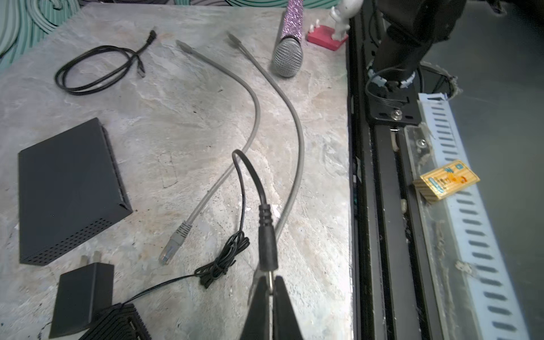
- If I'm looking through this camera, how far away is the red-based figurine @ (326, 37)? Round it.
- 0.38 m.
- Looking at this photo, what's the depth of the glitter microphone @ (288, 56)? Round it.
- 0.31 m.
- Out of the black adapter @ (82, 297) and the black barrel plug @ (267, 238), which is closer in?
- The black barrel plug.
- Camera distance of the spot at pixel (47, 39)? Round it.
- 0.45 m.
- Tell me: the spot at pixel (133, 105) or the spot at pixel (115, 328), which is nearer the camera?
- The spot at pixel (115, 328).
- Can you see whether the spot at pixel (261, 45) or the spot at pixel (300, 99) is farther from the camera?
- The spot at pixel (261, 45).
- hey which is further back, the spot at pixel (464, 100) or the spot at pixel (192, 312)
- The spot at pixel (464, 100).
